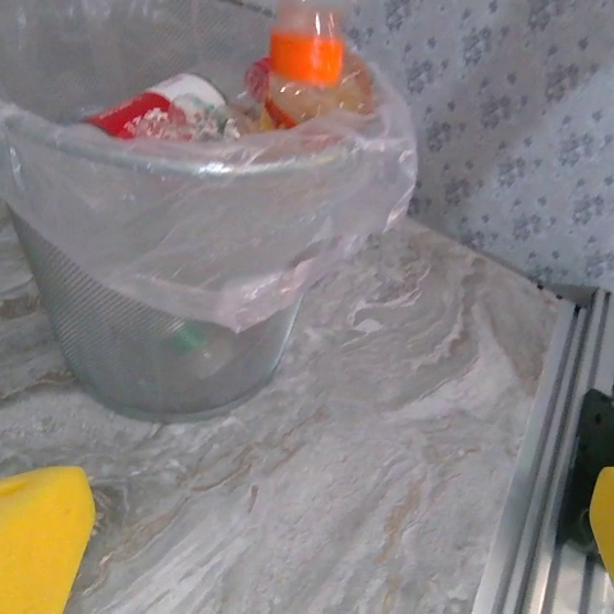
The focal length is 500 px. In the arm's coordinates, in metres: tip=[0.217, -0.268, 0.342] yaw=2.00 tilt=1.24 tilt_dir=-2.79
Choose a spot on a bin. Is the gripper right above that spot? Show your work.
Bin: at (161, 346)
Spot straight below the gripper: below the picture
Offset right in the picture ≈ -0.085 m
Offset up in the picture ≈ 0.189 m
Picture right, in the arm's axes = (cos(yaw), sin(yaw)) = (cos(2.00), sin(2.00)) = (-0.416, 0.909)
Picture up, in the arm's axes = (-sin(yaw), cos(yaw)) = (-0.909, -0.416)
Move = offset right * picture right + offset up * picture up = -0.085 * (-0.416, 0.909) + 0.189 * (-0.909, -0.416) = (-0.136, -0.156) m
Target = tip + move = (0.217, -0.268) + (-0.136, -0.156) = (0.081, -0.424) m
Length of the move = sqrt((-0.136)^2 + (-0.156)^2) = 0.207 m
Lined up (within 0.02 m)? 0.207 >= 0.02, so no
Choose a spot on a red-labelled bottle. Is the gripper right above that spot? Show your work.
Red-labelled bottle: at (161, 109)
Spot straight below the gripper: below the picture
Offset right in the picture ≈ -0.095 m
Offset up in the picture ≈ 0.245 m
Picture right, in the arm's axes = (cos(yaw), sin(yaw)) = (cos(2.00), sin(2.00)) = (-0.416, 0.909)
Picture up, in the arm's axes = (-sin(yaw), cos(yaw)) = (-0.909, -0.416)
Move = offset right * picture right + offset up * picture up = -0.095 * (-0.416, 0.909) + 0.245 * (-0.909, -0.416) = (-0.183, -0.188) m
Target = tip + move = (0.217, -0.268) + (-0.183, -0.188) = (0.034, -0.456) m
Length of the move = sqrt((-0.183)^2 + (-0.188)^2) = 0.262 m
Lined up (within 0.02 m)? 0.262 >= 0.02, so no
